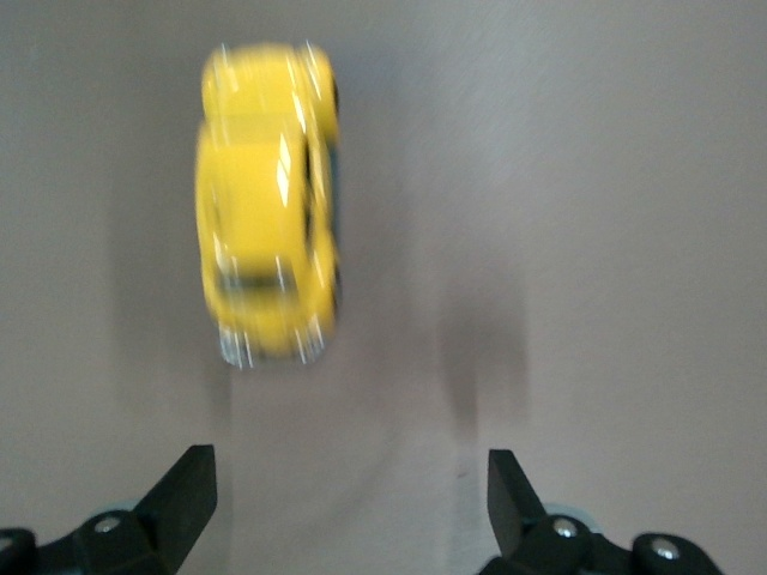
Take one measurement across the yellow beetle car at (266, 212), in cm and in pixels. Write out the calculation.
Actual size ≈ 12.1 cm
Opposite edges: (265, 45), (268, 357)
Size in pixels = √((268 - 265)² + (357 - 45)²) = 312 px
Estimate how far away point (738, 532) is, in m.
0.17
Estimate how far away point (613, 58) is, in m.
0.17
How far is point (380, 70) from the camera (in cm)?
17.8
